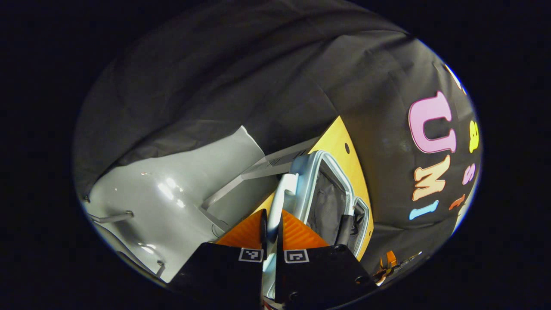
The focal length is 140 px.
the point at x=317, y=117 z distance from camera	70 centimeters.
closer: the point at x=381, y=226 or the point at x=254, y=100	The point at x=254, y=100.
the point at x=298, y=105 depth value	69 centimeters.
range delta the point at x=286, y=100 minus the point at x=199, y=85	38 centimeters.
lens-to-point at x=187, y=224 distance	62 centimeters.
line length the point at x=187, y=224 to the point at x=254, y=100	90 centimeters.
